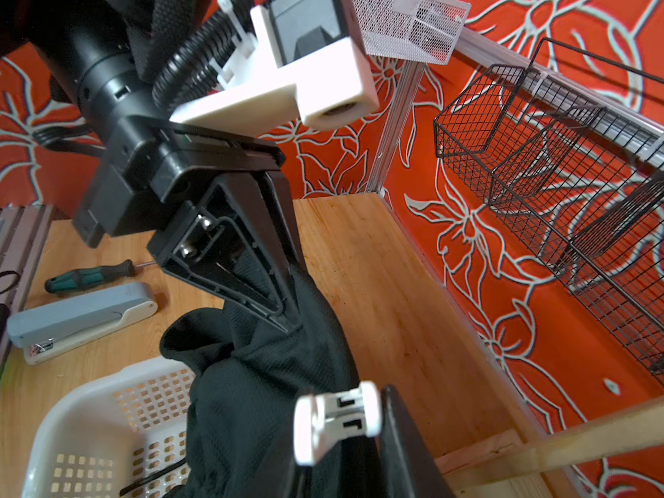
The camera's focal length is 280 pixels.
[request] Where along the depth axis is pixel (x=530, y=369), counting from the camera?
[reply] 48.6 cm
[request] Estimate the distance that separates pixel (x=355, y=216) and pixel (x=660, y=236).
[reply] 53.4 cm
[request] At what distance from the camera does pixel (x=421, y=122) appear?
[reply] 64.9 cm
